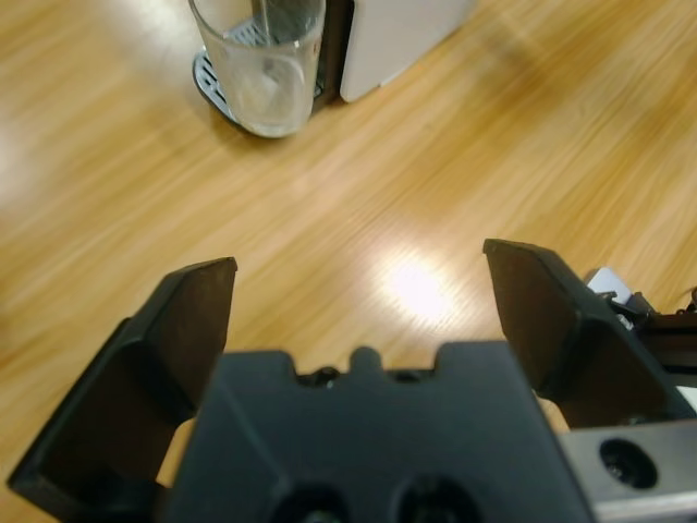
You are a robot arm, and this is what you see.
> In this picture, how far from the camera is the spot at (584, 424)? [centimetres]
The depth is 7.7 cm.
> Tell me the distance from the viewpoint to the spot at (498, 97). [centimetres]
That's 32.8 cm.
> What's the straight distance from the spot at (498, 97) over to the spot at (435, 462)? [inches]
15.0 in or so.
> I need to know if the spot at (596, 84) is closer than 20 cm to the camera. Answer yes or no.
no
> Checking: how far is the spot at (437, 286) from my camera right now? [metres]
The depth is 0.285 m.
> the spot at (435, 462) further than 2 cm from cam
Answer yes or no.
yes
